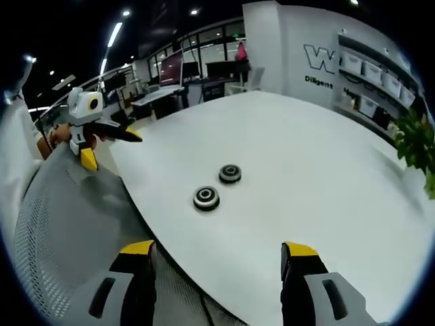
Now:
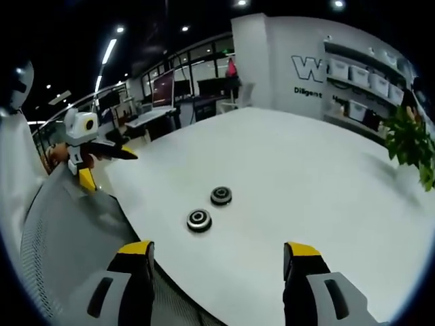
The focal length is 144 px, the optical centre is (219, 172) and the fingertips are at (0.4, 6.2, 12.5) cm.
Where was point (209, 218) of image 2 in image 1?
[217, 196]
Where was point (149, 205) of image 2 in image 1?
[154, 185]
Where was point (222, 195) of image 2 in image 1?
[231, 173]
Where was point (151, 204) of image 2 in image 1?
[155, 184]
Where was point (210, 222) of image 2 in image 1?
[218, 200]
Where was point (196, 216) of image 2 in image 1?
[204, 193]
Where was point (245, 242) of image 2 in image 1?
[253, 223]
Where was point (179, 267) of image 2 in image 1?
[184, 249]
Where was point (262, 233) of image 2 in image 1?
[270, 215]
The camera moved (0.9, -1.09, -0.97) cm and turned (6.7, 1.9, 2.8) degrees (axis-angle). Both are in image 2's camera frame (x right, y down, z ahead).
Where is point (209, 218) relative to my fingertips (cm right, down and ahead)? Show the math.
Same point in image 1: (217, 196)
Lens distortion: small
Without the rotation = (217, 196) rotated by (-6.7, -1.9, -2.8) degrees = (214, 214)
Disparity in x = 214 - 209 = 5 px, too small to triangulate
Depth: about 23.9 cm
Right of the camera: about -1.7 cm
Down from the camera: about 7.9 cm
Offset = (right, down, depth) - fingertips = (-1.7, 7.9, 23.9) - (0.4, 6.2, 12.5) = (-2.1, 1.7, 11.4) cm
Between the fingers? no
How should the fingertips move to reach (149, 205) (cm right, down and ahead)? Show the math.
Same point in image 1: (154, 185)
Lens distortion: small
Without the rotation = (154, 185) rotated by (-6.7, -1.9, -2.8) degrees = (148, 206)
Disparity in x = 148 - 149 = -1 px, too small to triangulate
Depth: about 29.3 cm
Right of the camera: about -15.7 cm
Down from the camera: about 7.4 cm
Offset = (right, down, depth) - fingertips = (-15.7, 7.4, 29.3) - (0.4, 6.2, 12.5) = (-16.1, 1.2, 16.8) cm
Between the fingers? no
